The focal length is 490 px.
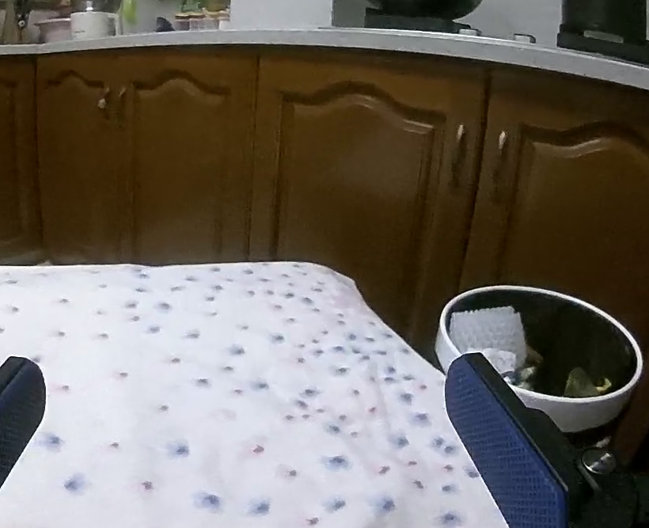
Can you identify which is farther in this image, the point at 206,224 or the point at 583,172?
the point at 206,224

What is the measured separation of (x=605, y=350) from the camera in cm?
43.3

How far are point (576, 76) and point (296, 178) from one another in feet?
1.79

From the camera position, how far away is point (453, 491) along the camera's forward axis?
0.867 ft

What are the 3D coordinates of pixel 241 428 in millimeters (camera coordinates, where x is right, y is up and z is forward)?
(-51, -108, 305)

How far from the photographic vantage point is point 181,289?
468 mm

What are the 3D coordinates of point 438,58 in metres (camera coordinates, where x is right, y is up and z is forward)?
(0.195, 0.325, 0.731)

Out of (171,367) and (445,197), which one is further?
(445,197)

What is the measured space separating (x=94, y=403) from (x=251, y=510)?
0.452 ft

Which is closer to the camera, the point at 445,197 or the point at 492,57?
the point at 492,57

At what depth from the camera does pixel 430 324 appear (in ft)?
2.89

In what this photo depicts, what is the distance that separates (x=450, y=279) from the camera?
0.84 metres

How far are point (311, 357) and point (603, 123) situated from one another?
57.9 cm

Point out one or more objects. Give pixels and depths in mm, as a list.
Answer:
- flowered tablecloth [186,451]: 276 mm

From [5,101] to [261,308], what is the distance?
1295 mm

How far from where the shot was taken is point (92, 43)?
3.614ft

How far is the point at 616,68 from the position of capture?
58.1cm

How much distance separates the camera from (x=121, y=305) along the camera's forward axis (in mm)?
425
